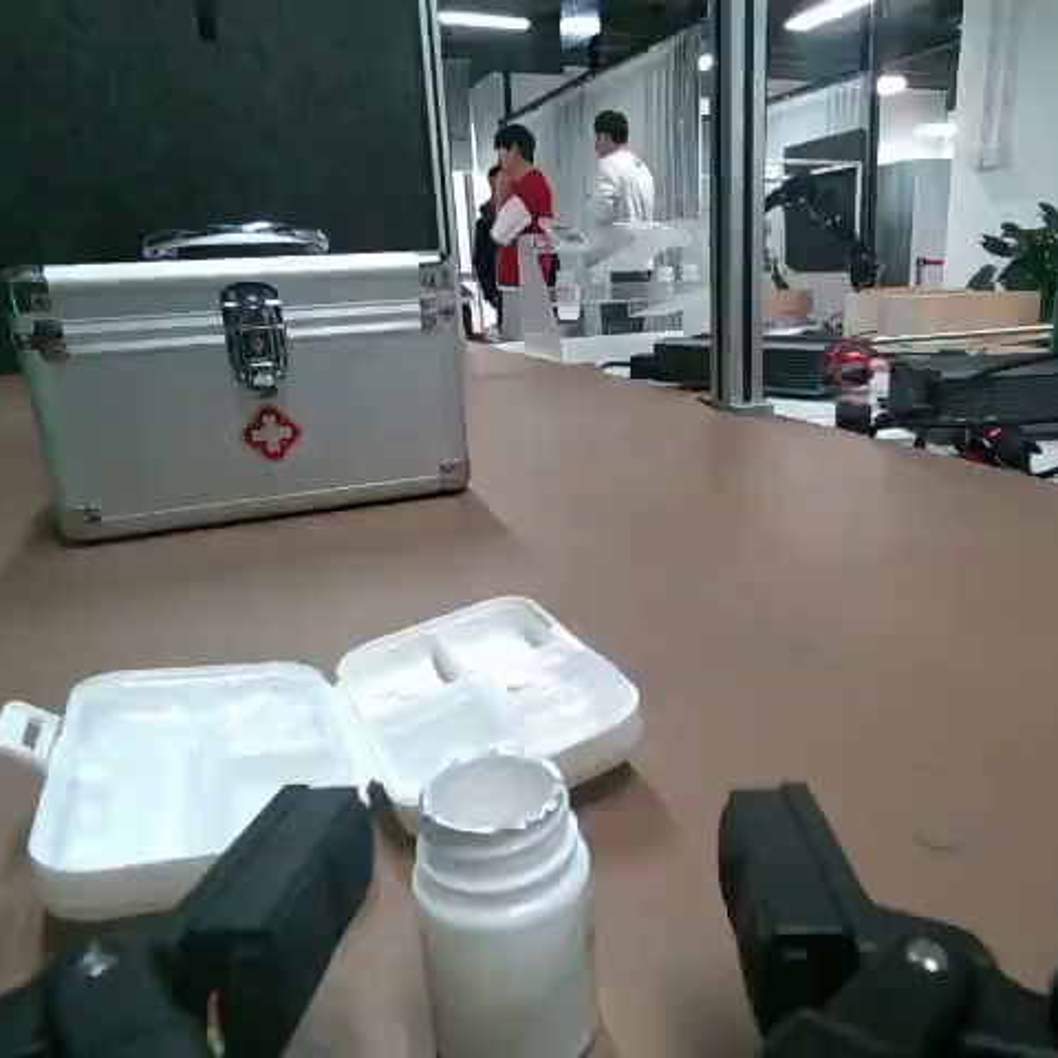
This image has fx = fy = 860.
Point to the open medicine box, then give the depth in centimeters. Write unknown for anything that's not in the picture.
(309, 739), 25.5 cm

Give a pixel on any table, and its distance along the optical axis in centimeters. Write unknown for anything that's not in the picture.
(946, 664), 31.3 cm

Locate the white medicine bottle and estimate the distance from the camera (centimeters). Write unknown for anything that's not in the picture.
(503, 895), 14.4 cm

